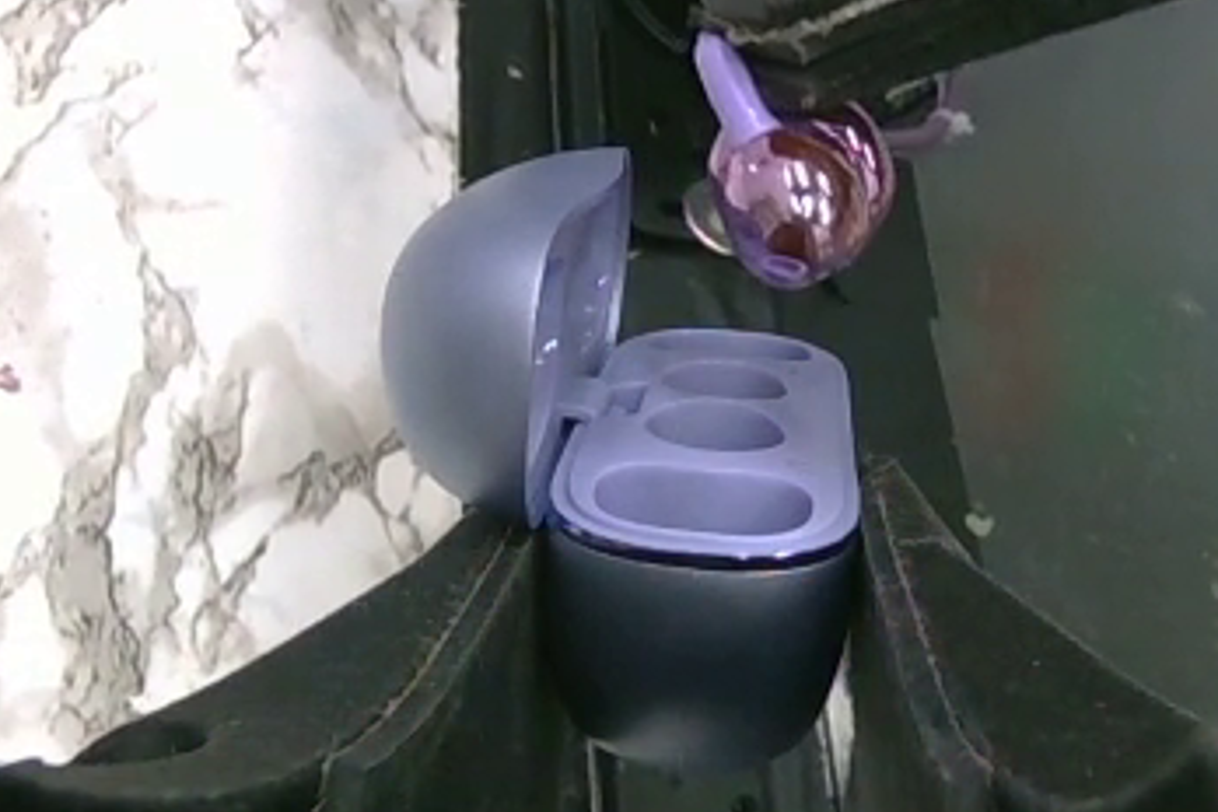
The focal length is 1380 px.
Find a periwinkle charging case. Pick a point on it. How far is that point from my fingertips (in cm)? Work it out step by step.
Where the fingertips would meet: at (710, 494), depth ≈ 14.9 cm
Periwinkle charging case: at (684, 463), depth ≈ 12.0 cm
Ahead = object depth - fingertip depth = 12.0 - 14.9 = -2.9 cm
Right of the fingertips ≈ -0.1 cm
Down from the fingertips ≈ -0.6 cm
Straight-line distance = √(ahead² + right² + down²) = √((-2.9)² + (-0.1)² + (-0.6)²) = 3.0 cm
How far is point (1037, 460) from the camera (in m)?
0.45
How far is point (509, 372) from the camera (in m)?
0.11
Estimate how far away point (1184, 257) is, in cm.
53.9
